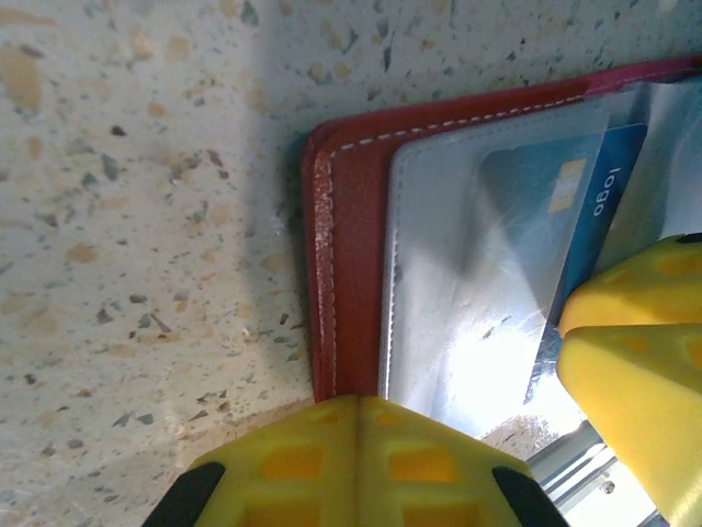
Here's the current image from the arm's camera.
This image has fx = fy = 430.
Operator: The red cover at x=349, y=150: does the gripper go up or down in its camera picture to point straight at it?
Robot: up
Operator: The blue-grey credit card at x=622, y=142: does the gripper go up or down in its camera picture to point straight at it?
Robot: up
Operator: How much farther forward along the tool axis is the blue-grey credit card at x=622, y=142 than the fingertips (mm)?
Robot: 32
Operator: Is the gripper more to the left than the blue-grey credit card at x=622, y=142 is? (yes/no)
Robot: Yes.
